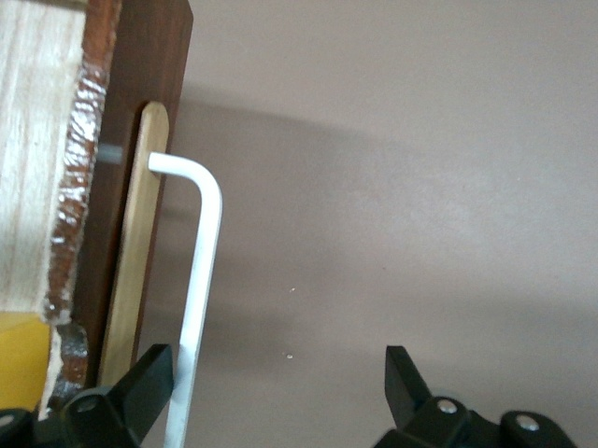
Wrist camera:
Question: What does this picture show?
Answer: A close view from a gripper with black fingers shows a dark brown wooden piece with a pale wood strip and a curved white handle, above a plain greyish surface.

Question: What's the as-the-crow-flies distance from the handle bar at pixel <198, 279> to the yellow block at pixel <20, 359>, in centimetres? A rough figure will do.
Answer: 9

Question: At what distance from the camera does the handle bar at pixel <198, 279> appear, in centimetres? A rough figure will do.
Answer: 14

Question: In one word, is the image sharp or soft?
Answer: Soft

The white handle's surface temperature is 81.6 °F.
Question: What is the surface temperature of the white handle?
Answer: The white handle's surface temperature is 81.6 °F.

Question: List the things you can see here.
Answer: A white handle, a pale wood strip, a dark brown wooden panel, a yellow object, black gripper fingers and a plain greyish surface.

